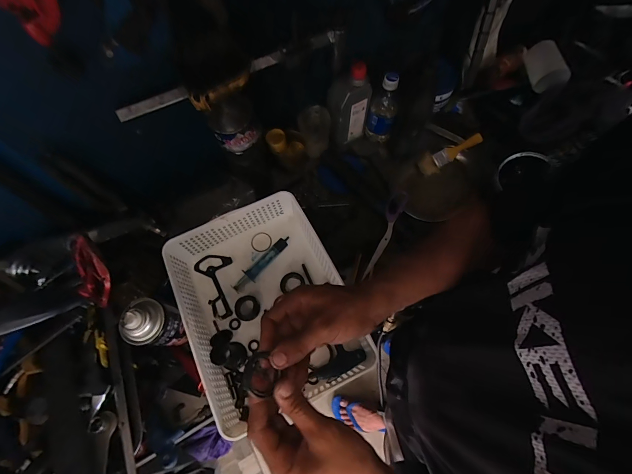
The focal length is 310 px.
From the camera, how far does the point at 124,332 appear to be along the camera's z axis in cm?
41.5

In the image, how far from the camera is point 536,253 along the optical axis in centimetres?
24.9

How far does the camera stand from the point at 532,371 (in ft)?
0.76

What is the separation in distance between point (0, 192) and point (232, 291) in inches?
14.63

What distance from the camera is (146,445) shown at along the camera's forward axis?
1.609 feet

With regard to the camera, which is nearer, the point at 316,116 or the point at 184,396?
the point at 184,396

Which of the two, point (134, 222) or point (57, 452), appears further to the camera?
point (134, 222)

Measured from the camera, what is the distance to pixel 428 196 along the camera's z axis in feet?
2.18

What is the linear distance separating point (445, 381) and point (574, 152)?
0.26 m

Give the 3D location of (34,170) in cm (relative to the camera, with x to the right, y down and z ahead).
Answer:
(-42.7, -10.1, 47.4)

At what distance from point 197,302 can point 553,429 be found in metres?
0.51

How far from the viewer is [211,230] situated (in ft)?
1.83

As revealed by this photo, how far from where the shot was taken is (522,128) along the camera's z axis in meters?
0.67

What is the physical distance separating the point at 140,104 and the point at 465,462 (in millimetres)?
595

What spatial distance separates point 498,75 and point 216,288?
0.78 m

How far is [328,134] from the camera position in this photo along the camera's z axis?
2.351 ft

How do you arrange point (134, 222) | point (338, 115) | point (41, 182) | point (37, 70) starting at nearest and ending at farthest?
point (37, 70) → point (41, 182) → point (134, 222) → point (338, 115)

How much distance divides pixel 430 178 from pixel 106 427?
28.40 inches

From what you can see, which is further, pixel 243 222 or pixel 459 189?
pixel 459 189

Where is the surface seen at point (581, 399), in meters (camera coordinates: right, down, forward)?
(0.167, 0.102, 0.196)

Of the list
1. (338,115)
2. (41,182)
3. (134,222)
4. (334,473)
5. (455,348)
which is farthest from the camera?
(338,115)

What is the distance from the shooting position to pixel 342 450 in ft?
0.91

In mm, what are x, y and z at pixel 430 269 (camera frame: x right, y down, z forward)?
(139, 39, 378)
